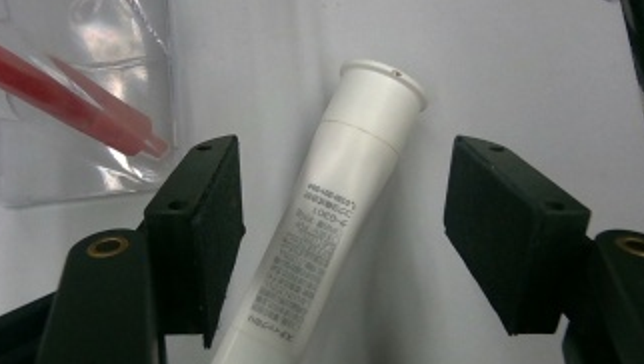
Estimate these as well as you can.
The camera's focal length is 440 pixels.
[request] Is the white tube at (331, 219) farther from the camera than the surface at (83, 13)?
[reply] no
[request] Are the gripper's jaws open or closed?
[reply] The gripper's jaws are open.
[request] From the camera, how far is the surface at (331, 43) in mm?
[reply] The depth is 143 millimetres.
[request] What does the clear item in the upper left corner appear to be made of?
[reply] It appears to be made of transparent plastic.
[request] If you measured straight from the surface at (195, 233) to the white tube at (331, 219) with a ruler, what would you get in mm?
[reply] About 47 millimetres apart.
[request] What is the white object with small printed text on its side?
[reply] A tube-shaped item, possibly a glue stick
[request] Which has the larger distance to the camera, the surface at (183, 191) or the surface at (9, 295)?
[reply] It's the surface at (9, 295).
